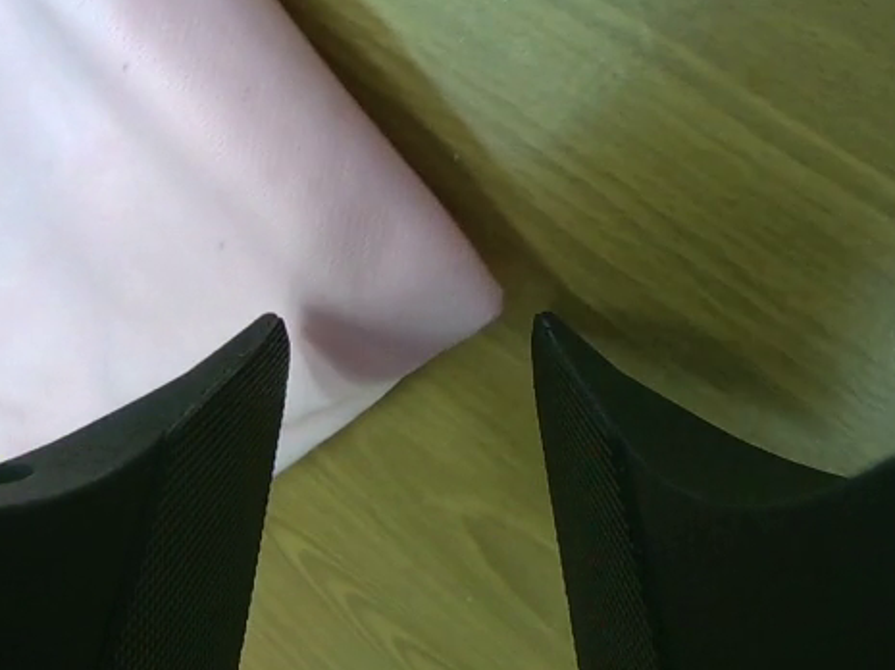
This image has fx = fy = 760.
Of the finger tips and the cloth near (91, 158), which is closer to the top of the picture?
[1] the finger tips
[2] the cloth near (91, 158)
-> 2
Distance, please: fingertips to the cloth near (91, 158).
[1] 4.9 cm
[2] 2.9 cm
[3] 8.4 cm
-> 3
